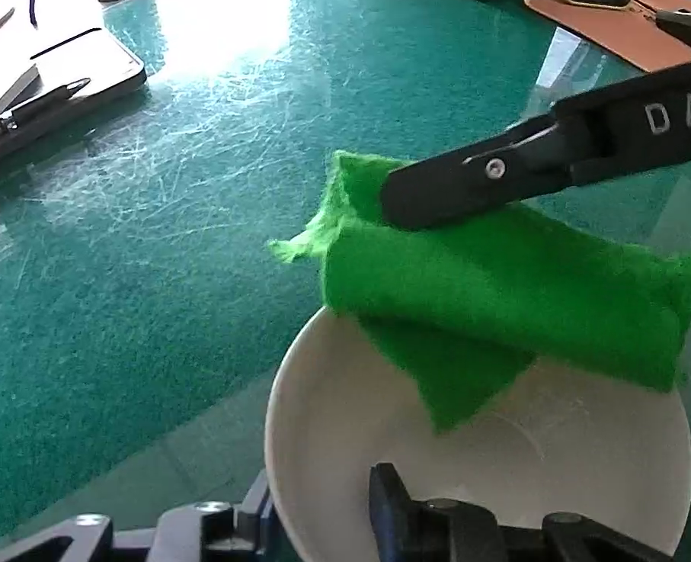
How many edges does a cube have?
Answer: A cube has twelve edges.
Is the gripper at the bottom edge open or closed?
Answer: Open
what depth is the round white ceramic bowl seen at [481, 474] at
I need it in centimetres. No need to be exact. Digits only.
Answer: 16
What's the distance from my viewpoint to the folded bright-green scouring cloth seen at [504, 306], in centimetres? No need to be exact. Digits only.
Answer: 14
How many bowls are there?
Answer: Just one
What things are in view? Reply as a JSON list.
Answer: ["green cloth", "white bowl", "black robot arm or gripper parts", "green tabletop", "pen", "brown leather-like item"]
